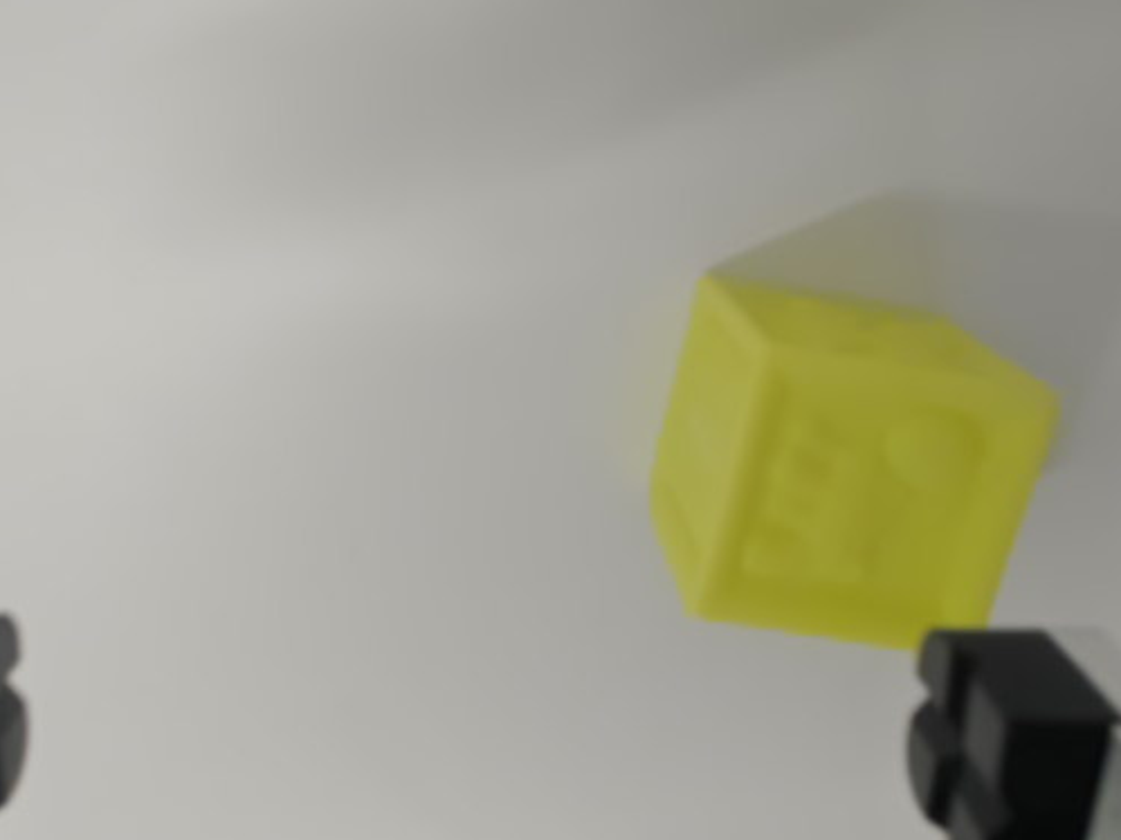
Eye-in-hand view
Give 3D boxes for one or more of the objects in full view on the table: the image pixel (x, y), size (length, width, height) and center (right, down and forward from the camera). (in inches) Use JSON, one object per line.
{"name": "yellow cube", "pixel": [843, 468], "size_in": [2.2, 2.2, 2.2], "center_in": [2.0, 0.2, 9.2]}

